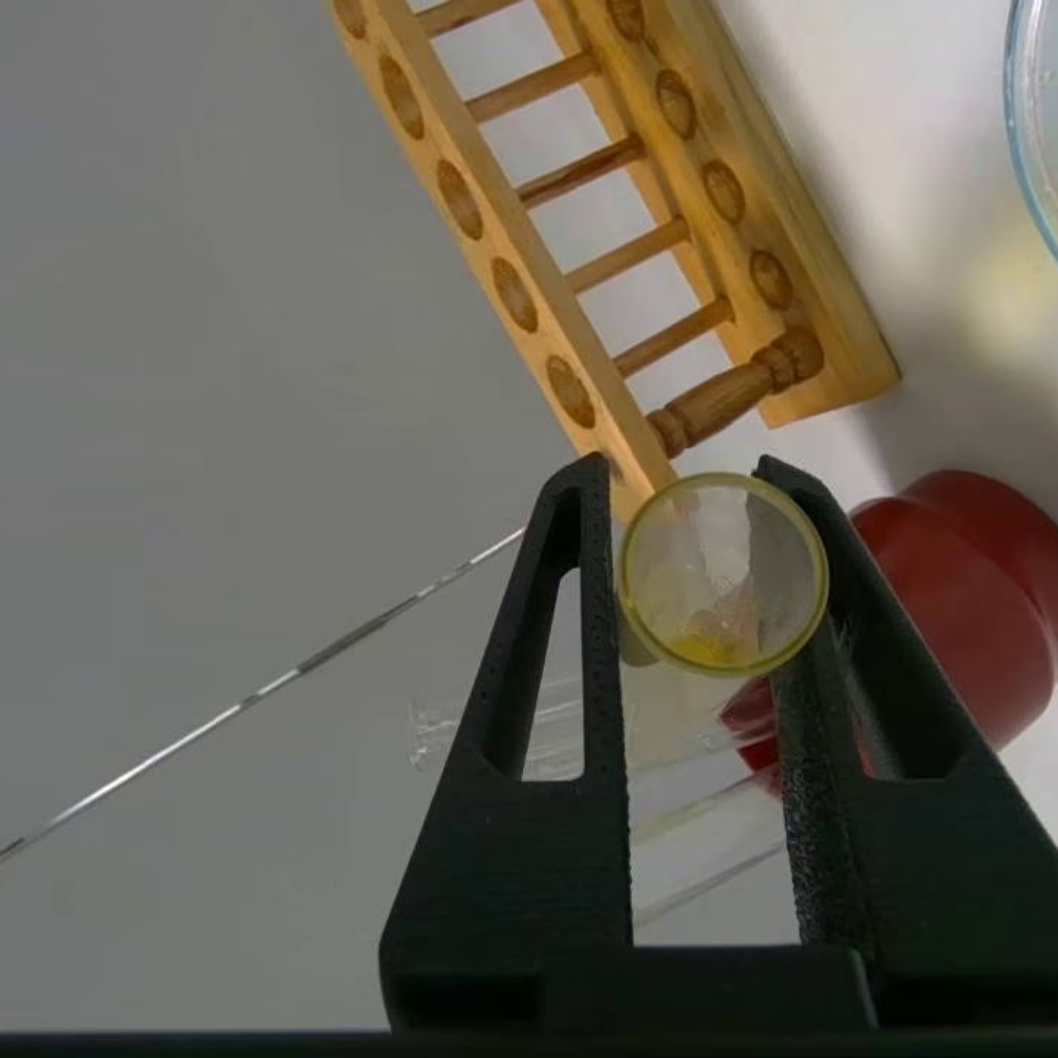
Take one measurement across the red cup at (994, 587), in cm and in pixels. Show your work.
True size ≈ 6.7 cm
Edges: (927, 476), (1054, 684)
Size in pixels = √((1054 - 927)² + (684 - 476)²) = 244 px
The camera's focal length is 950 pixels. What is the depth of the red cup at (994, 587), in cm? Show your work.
Depth = focal length · true size / size in pixels = 950 · 6.7 / 244 = 26.1 cm
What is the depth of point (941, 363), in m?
0.260
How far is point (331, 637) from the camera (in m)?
0.434
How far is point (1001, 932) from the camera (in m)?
0.068
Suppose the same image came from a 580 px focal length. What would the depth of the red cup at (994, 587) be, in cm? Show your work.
Depth = focal length · true size / size in pixels = 580 · 6.7 / 244 = 15.9 cm
